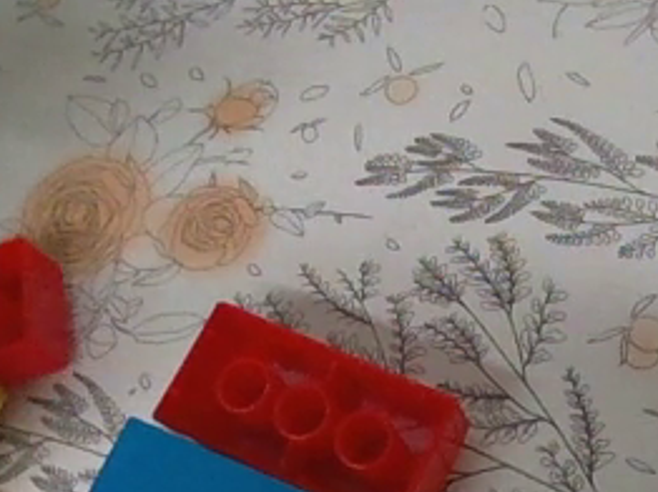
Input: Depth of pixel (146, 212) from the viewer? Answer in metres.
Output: 0.283 m
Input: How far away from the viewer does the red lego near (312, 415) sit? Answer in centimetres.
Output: 22.0 cm
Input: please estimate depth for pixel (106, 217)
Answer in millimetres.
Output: 286 mm
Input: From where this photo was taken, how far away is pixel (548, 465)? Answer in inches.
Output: 8.5 in
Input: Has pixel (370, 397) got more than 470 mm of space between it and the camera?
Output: nope
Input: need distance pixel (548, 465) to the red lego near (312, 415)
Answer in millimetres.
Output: 54 mm
